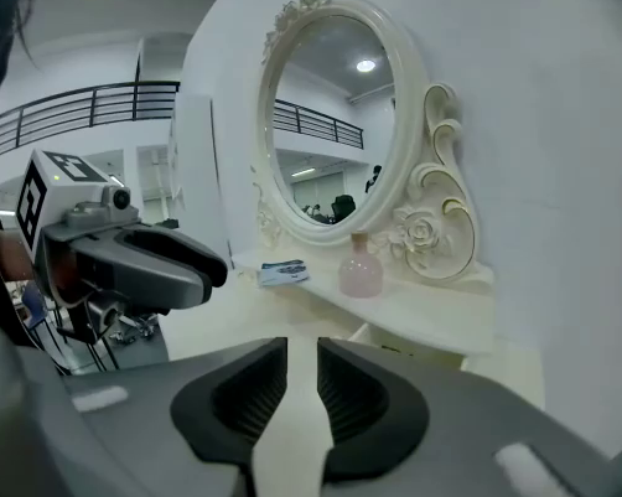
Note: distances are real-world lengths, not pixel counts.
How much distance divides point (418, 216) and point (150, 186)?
4.425 metres

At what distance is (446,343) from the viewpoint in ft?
0.579

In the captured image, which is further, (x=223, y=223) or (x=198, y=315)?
(x=223, y=223)

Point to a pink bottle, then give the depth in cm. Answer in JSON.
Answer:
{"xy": [361, 268], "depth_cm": 30.0}

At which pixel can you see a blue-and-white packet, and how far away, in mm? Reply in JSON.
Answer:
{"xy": [283, 272], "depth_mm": 444}

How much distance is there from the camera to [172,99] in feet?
7.680

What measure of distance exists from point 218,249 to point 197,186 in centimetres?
45.3

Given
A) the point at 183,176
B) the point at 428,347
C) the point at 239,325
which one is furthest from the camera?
the point at 183,176

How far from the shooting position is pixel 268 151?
1.917 feet

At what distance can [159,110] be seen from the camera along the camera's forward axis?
2.249m

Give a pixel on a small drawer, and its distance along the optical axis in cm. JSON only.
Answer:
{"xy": [402, 346], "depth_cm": 21.4}

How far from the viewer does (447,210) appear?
0.249 meters

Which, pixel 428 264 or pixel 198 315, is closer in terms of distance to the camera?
pixel 428 264

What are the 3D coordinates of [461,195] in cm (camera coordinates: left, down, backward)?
(-22.2, -7.7, -22.9)

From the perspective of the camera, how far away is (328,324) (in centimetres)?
38.0

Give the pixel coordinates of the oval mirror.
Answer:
(333, 115)

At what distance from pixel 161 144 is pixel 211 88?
2.356 m

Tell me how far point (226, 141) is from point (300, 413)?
47.75 inches

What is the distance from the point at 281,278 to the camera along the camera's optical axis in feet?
1.337

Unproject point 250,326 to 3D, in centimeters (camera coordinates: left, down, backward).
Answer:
(13.5, 17.8, -39.5)

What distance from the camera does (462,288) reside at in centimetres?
25.2
